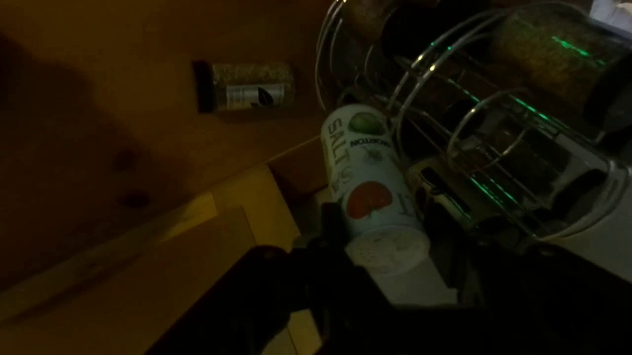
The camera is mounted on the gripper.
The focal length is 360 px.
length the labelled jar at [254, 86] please 3.5 inches
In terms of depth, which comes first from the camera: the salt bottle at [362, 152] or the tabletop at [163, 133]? the salt bottle
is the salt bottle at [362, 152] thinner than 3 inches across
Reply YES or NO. YES
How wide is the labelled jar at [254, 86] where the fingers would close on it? 1.7 inches
